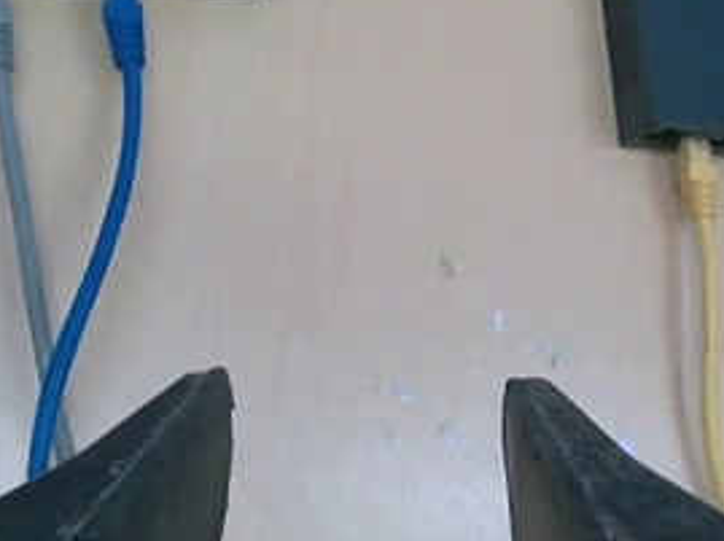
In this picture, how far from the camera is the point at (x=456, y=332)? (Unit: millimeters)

380 mm.

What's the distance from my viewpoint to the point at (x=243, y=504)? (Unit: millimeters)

341 mm.

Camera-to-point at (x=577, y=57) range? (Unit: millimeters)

431 mm.

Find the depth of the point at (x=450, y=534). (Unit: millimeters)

357 mm.

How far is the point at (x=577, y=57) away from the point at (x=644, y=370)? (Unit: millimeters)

131 mm.

